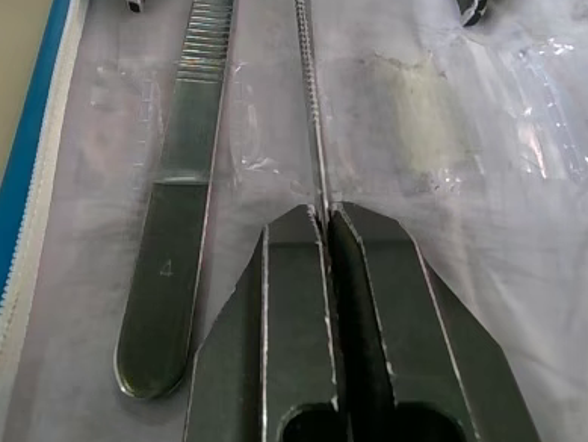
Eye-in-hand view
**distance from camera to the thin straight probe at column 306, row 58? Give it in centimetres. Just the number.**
12.4

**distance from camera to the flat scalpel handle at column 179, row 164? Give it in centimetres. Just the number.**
10.8

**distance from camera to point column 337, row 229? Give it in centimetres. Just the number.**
9.7

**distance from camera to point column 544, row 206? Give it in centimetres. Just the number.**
10.9

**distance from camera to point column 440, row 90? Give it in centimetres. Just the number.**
12.1

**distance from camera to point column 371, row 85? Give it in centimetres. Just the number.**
12.1

